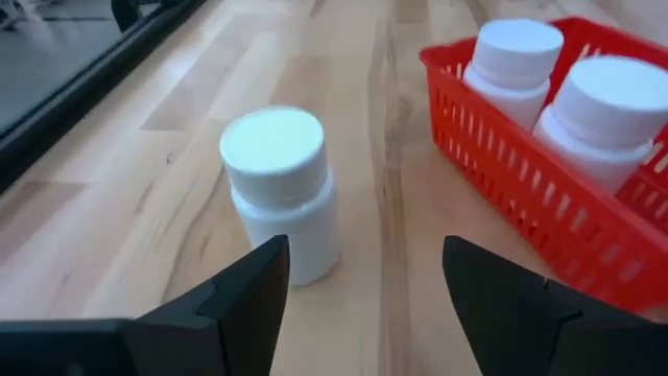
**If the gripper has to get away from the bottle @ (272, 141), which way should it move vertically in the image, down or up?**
Down

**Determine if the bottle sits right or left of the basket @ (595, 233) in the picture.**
Left

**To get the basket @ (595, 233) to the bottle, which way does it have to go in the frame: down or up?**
Up

